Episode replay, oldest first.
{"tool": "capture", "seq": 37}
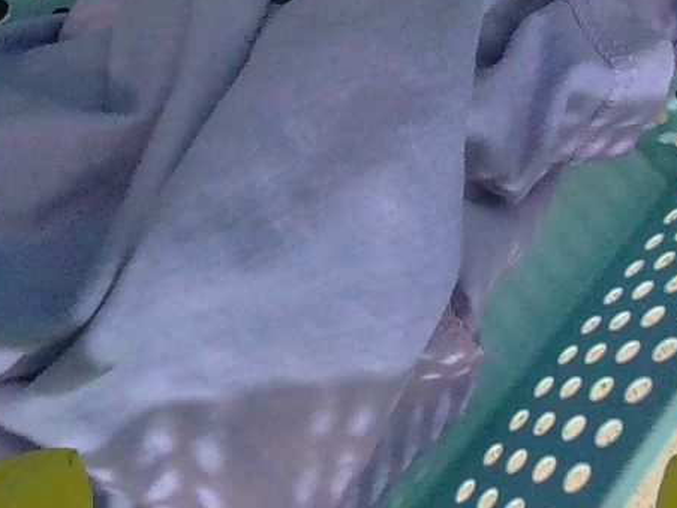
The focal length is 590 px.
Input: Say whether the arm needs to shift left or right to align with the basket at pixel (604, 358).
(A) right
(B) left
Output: A
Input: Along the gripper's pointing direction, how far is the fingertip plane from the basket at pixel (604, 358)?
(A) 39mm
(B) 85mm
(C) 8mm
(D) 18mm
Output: B
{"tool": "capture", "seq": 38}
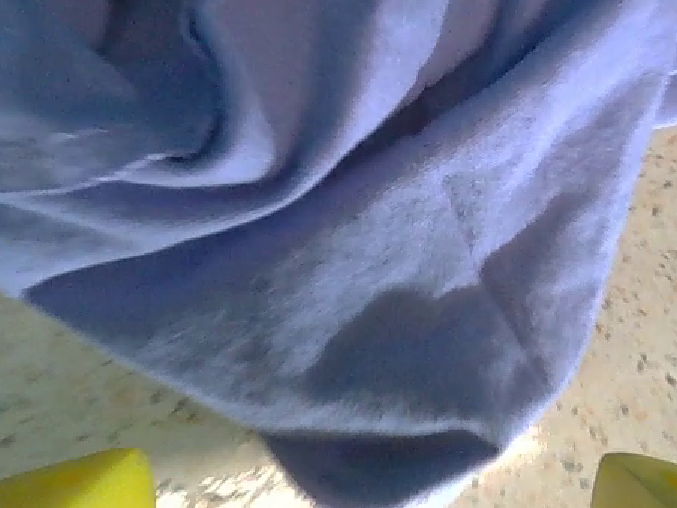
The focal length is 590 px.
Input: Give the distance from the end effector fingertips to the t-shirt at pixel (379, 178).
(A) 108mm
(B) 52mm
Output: B
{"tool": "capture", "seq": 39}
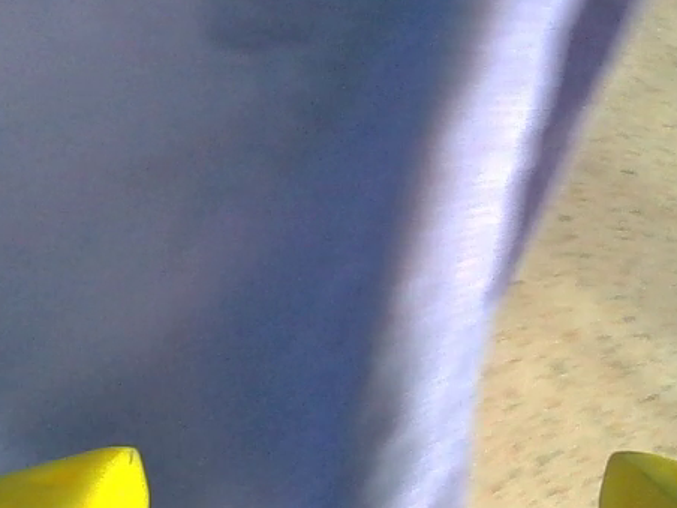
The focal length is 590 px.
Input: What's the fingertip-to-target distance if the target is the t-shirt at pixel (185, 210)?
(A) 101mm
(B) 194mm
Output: B
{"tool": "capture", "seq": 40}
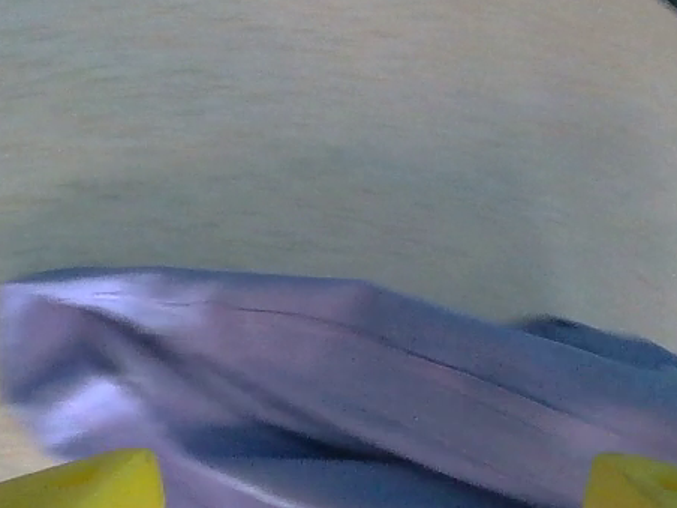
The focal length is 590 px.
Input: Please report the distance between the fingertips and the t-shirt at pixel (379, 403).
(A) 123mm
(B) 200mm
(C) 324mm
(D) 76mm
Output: A
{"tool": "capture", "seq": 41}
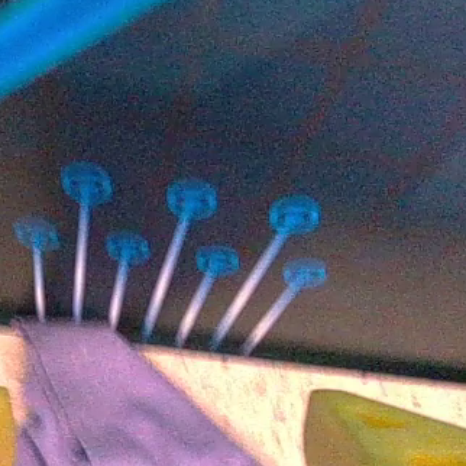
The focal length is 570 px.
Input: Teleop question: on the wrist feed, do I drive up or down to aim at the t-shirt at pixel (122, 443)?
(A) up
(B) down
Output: B
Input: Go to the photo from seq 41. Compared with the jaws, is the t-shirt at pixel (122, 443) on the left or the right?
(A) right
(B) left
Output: B
